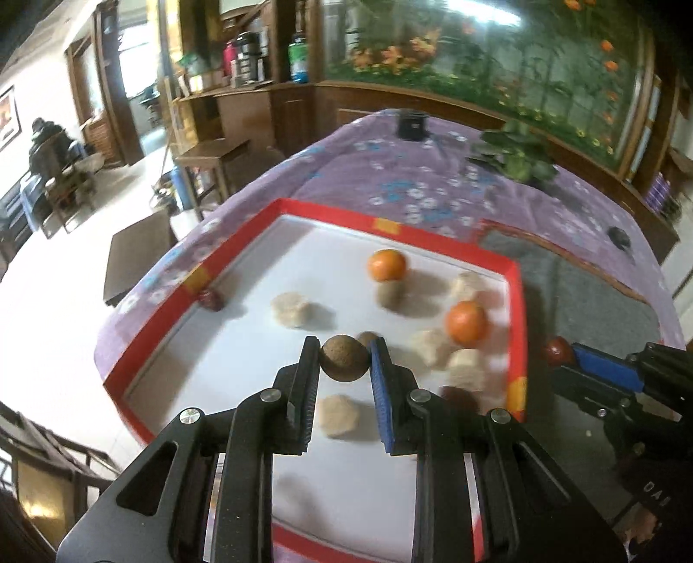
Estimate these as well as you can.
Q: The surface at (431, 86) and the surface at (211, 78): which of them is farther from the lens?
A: The surface at (211, 78).
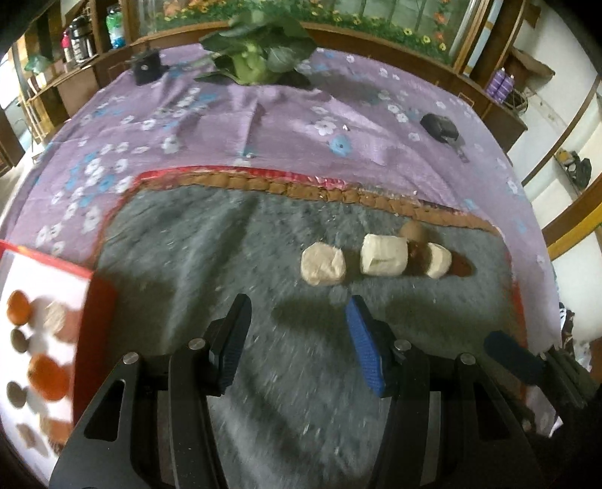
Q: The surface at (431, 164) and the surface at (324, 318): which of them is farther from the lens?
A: The surface at (431, 164).
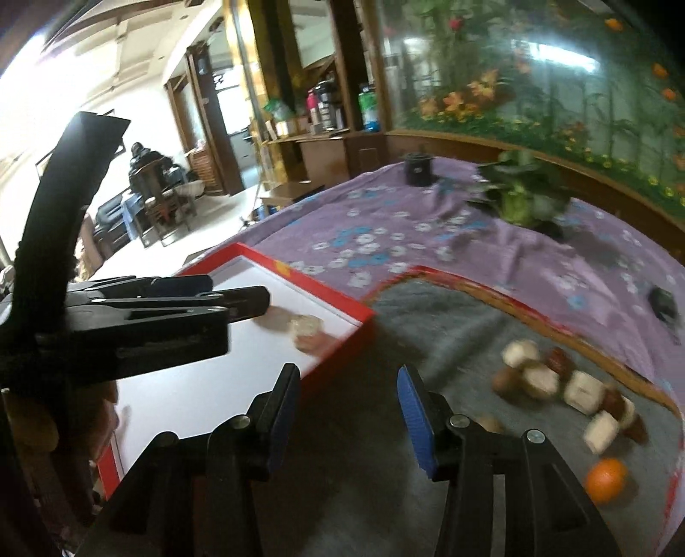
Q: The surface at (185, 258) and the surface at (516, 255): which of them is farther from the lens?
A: The surface at (185, 258).
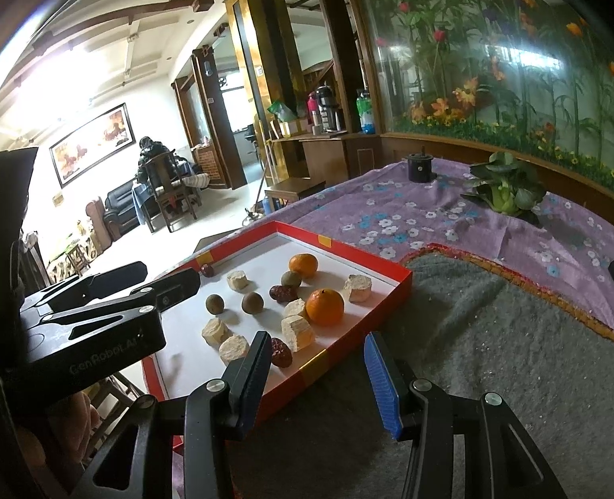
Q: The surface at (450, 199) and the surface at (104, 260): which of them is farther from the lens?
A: The surface at (104, 260).
